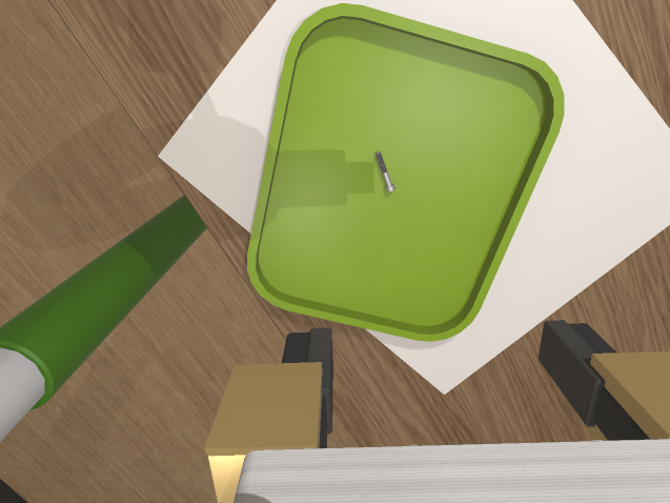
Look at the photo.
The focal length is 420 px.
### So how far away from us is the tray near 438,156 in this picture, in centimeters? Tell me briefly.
35.4cm.

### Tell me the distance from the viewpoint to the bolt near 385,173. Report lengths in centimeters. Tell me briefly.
Somewhere near 35.3cm.

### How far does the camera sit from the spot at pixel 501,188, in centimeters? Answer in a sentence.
The depth is 36.3cm.

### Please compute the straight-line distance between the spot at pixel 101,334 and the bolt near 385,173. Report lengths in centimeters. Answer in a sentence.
My estimate is 41.0cm.

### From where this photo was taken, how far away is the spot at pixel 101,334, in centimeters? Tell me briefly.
52.2cm, roughly.

